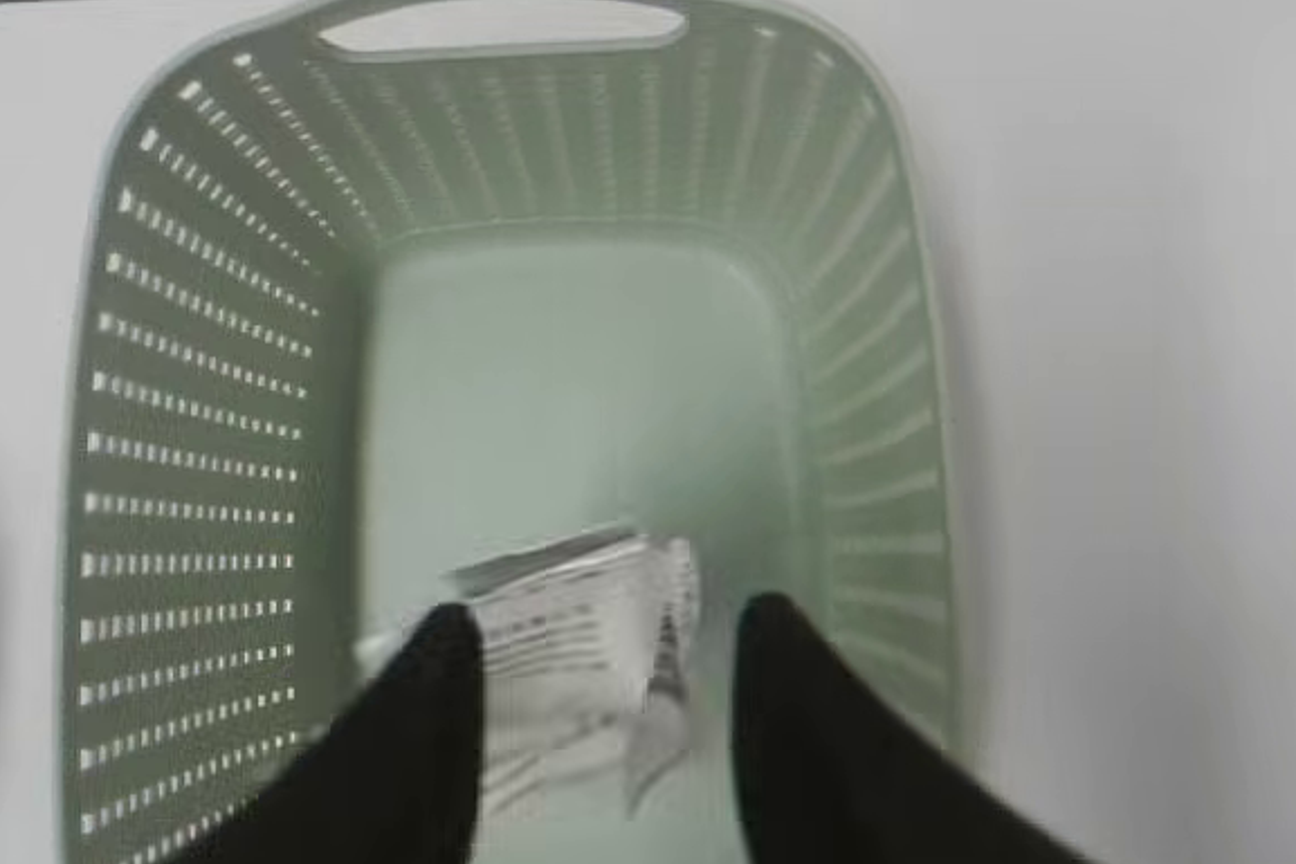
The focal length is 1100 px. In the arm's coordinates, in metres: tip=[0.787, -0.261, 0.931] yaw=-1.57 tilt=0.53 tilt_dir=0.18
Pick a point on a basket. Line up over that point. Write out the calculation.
Basket: pixel (430, 313)
Where the gripper would land: (661, 621)
Error right in the image ≈ -0.058 m
Error up in the image ≈ 0.076 m
Image right, in the arm's axes = (cos(yaw), sin(yaw)) = (cos(-1.57), sin(-1.57)) = (0.001, -1.000)
Image up, in the arm's axes = (-sin(yaw), cos(yaw)) = (1.000, 0.001)
Move = error right * image right + error up * image up = -0.058 * (0.001, -1.000) + 0.076 * (1.000, 0.001) = (0.076, 0.058) m
Goal = tip + move = (0.787, -0.261) + (0.076, 0.058) = (0.863, -0.203) m
Length of the move = sqrt(0.076^2 + 0.058^2) = 0.096 m
Lined up already (within 0.02 m)? 0.096 >= 0.02, so no
